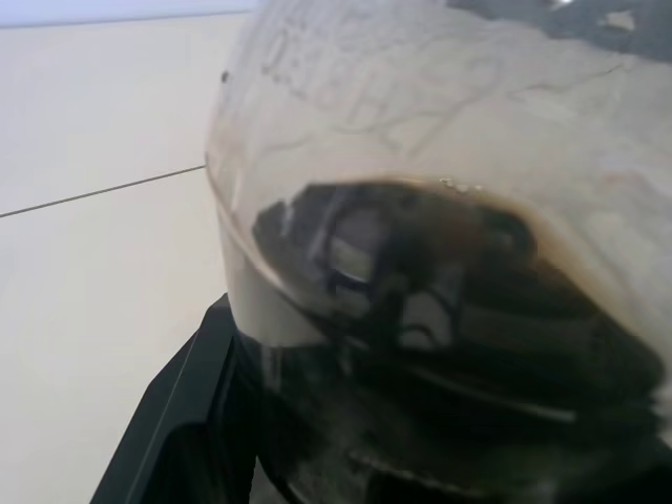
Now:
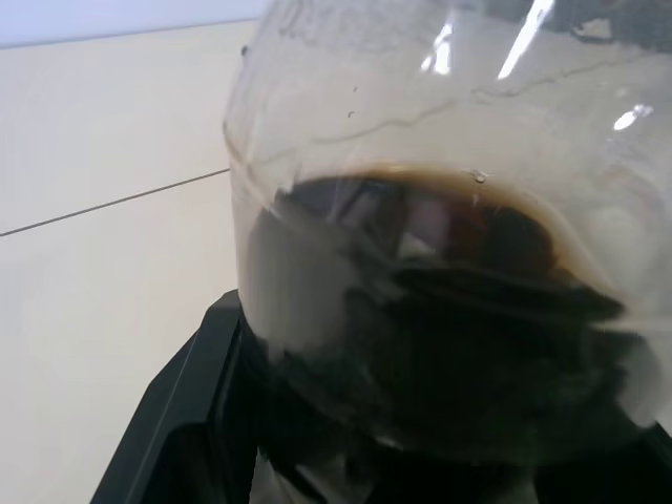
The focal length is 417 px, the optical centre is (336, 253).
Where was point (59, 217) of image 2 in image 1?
[53, 205]
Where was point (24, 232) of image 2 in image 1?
[17, 219]
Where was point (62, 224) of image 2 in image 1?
[56, 212]
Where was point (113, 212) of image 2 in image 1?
[109, 202]
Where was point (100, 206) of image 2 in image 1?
[95, 195]
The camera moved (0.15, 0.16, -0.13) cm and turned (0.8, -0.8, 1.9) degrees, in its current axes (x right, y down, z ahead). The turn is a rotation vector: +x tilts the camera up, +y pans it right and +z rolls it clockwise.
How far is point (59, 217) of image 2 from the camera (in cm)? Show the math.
Match in image 1: (53, 205)
Lens distortion: small
Without the rotation = (53, 205) rotated by (-0.8, 0.8, -1.9) degrees = (60, 221)
Parallax in y = 221 − 217 = 4 px, too small to triangulate
Depth ≈ 19.9 cm
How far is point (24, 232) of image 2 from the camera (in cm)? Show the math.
Match in image 1: (17, 219)
Lens distortion: small
Without the rotation = (17, 219) rotated by (-0.8, 0.8, -1.9) degrees = (26, 236)
Parallax in y = 236 − 232 = 4 px, too small to triangulate
Depth ≈ 19.0 cm
